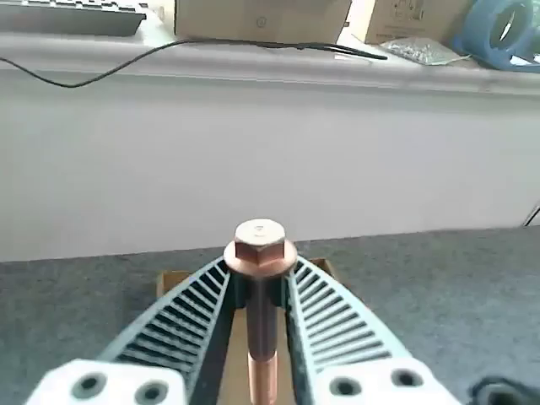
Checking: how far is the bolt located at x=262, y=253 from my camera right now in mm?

107 mm

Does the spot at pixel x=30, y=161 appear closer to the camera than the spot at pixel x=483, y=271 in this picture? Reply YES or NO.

YES

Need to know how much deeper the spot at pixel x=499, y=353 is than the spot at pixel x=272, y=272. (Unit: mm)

336 mm

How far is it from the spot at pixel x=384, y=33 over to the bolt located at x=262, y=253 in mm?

371 mm

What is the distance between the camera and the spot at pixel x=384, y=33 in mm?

401 mm

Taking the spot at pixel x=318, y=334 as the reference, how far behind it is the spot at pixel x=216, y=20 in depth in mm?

172 mm

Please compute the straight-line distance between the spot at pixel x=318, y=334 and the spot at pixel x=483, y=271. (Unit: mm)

570 mm

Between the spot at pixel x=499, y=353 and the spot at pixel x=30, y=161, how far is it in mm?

548 mm

